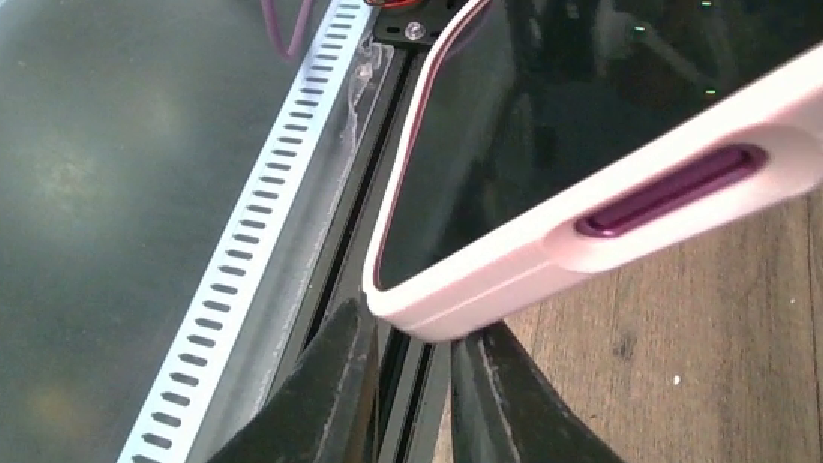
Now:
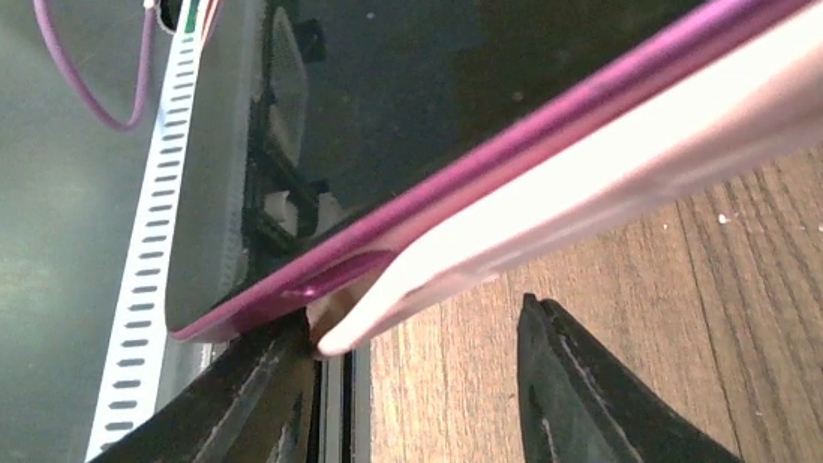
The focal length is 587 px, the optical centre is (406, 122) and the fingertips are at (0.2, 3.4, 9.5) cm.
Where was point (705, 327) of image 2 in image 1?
[816, 413]
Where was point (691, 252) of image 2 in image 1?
[816, 335]
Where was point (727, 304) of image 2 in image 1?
out of view
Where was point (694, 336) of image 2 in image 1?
[802, 419]
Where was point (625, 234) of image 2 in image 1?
[747, 297]
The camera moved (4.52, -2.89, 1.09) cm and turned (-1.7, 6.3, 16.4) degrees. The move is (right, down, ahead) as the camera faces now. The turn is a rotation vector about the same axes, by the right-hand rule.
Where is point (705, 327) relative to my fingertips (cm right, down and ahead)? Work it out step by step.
Match in image 1: (816, 413)
Lens distortion: small
With the camera's turn undone = (816, 413) rotated by (1.7, -6.3, -16.4) degrees = (779, 264)
Parallax in x = 779 - 705 = 74 px
Pixels from centre = 779 - 406 = 373 px
Depth = (focal length × move right - pixels from centre × move ahead) / parallax = (587 × 4.52 - 373 × 1.09) / 74 = (2653.24 - 406.57) / 74 = 2246.67 / 74 = 30.4 cm
Right of the camera ≈ 15.7 cm
Down from the camera ≈ 10.7 cm
From the fingertips = (right, down, depth) - fingertips = (15.7, 10.7, 30.4) - (0.2, 3.4, 9.5) = (15.5, 7.3, 20.9) cm
Between the fingers? no
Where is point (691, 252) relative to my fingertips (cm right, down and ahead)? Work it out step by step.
Match in image 1: (816, 335)
Lens distortion: small
With the camera's turn undone = (816, 335) rotated by (1.7, -6.3, -16.4) degrees = (761, 196)
Parallax in x = 761 - 691 = 70 px
Pixels from centre = 761 - 406 = 355 px
Depth = (focal length × move right - pixels from centre × move ahead) / parallax = (587 × 4.52 - 355 × 1.09) / 70 = (2653.24 - 386.95) / 70 = 2266.29 / 70 = 32.4 cm
Right of the camera ≈ 15.9 cm
Down from the camera ≈ 7.2 cm
From the fingertips = (right, down, depth) - fingertips = (15.9, 7.2, 32.4) - (0.2, 3.4, 9.5) = (15.7, 3.8, 22.9) cm
Between the fingers? no
